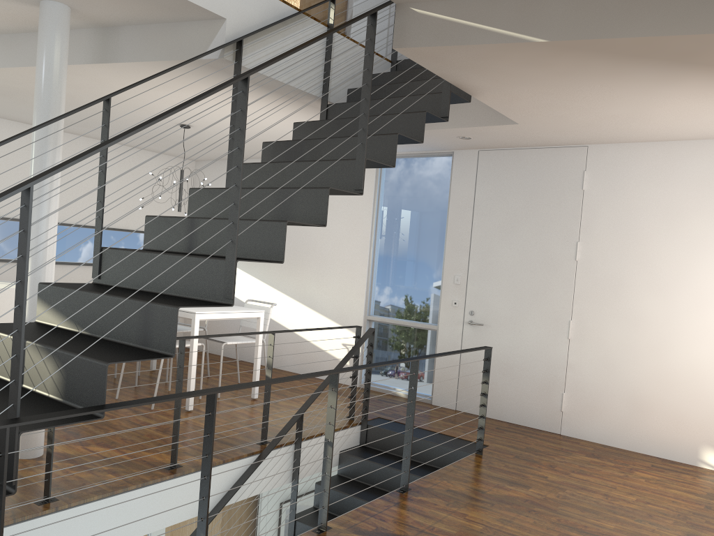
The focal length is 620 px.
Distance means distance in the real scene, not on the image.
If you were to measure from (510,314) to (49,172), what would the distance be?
3.92 meters

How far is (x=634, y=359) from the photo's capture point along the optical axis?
14.5 feet

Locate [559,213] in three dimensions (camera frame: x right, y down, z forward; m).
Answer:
(1.55, -0.54, 4.74)

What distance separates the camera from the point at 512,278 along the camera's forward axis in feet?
16.3

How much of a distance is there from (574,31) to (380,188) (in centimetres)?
326

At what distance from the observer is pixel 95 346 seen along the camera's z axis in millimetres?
2121

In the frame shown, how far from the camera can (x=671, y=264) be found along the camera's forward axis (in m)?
4.28

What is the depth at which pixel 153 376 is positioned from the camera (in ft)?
18.3

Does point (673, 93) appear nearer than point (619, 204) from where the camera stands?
Yes

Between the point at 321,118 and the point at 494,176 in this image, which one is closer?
the point at 321,118

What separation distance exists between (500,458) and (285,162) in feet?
7.63

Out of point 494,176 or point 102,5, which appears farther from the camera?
point 494,176

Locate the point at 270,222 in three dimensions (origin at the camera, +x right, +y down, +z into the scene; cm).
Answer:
(-35, -25, 248)

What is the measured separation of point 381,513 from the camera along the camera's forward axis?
2.96 meters

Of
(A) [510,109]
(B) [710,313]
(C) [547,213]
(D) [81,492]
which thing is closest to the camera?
(D) [81,492]

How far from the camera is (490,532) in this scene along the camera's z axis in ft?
9.33

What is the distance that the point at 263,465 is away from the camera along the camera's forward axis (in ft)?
12.4

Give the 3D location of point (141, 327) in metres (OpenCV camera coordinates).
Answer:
(-0.75, 0.15, 2.16)

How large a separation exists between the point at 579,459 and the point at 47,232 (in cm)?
352

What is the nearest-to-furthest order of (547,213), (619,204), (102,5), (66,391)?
(66,391), (102,5), (619,204), (547,213)

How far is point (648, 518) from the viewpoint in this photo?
317 centimetres

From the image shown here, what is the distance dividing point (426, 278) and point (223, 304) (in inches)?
135

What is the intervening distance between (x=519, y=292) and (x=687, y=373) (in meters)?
1.31
